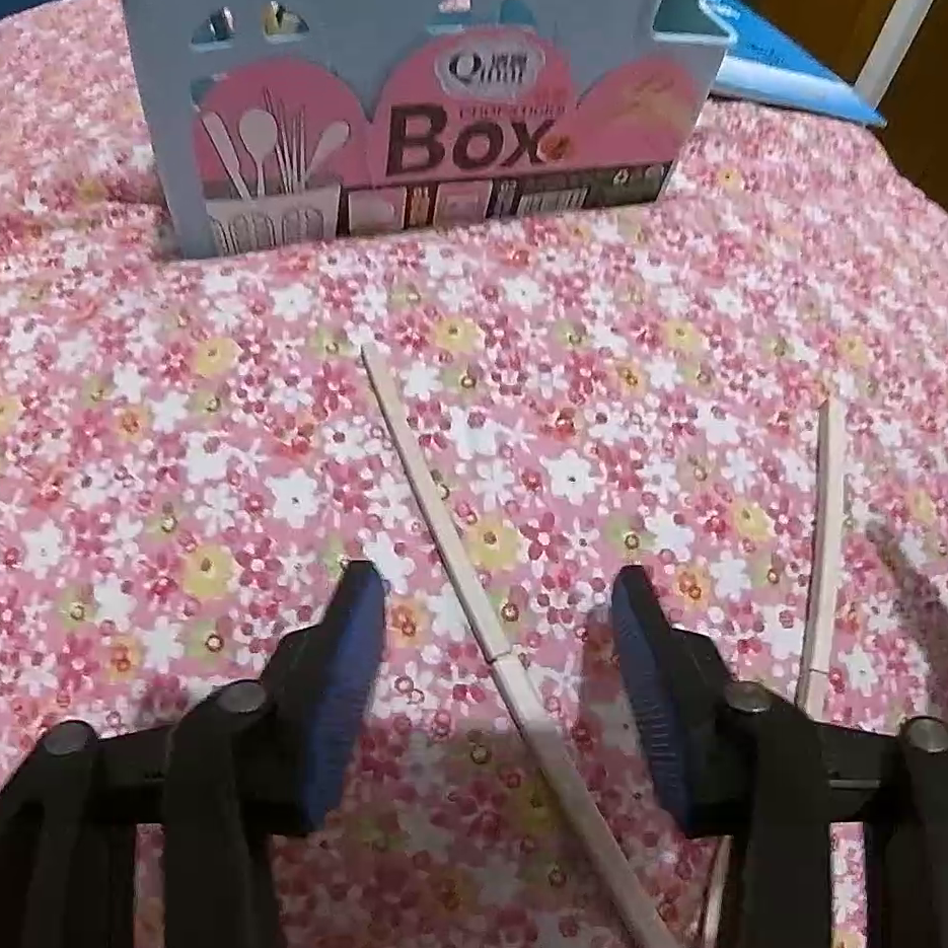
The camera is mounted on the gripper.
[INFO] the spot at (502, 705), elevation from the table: 0.0 centimetres
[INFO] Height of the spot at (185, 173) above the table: 2.8 centimetres
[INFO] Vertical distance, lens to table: 13.4 centimetres
